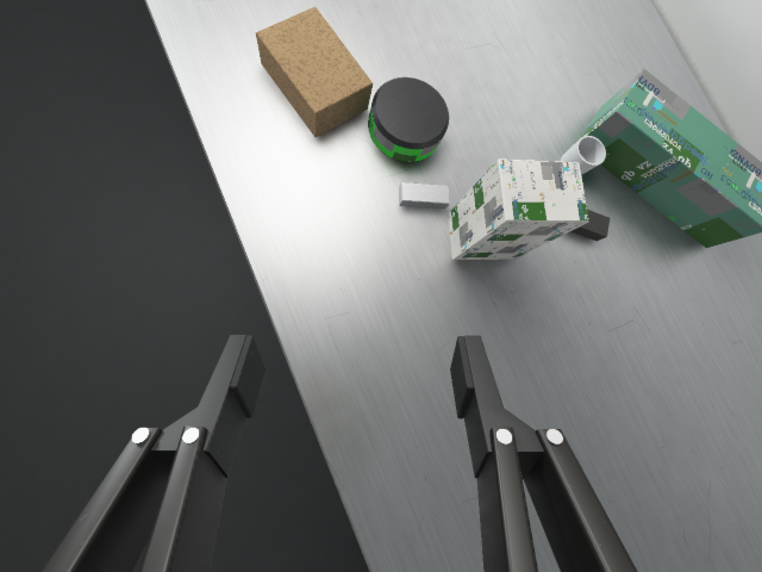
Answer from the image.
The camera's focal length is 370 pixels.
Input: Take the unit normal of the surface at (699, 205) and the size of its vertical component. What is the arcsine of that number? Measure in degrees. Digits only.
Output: 0
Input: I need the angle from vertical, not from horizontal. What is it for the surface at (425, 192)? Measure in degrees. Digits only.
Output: 90
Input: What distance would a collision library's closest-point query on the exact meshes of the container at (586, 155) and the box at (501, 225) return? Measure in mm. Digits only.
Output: 96
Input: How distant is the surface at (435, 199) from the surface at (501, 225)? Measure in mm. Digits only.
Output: 114
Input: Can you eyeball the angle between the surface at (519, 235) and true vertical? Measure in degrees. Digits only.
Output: 0
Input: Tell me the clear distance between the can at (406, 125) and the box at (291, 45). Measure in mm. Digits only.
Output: 4
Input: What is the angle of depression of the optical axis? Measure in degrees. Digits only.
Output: 75
